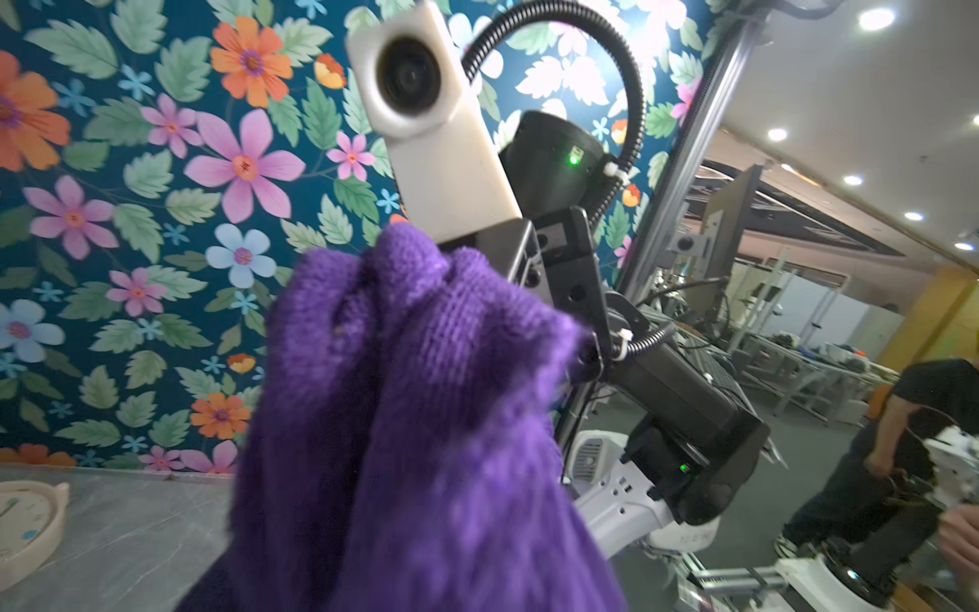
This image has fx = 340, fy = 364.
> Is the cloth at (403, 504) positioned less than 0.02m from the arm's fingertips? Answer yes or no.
no
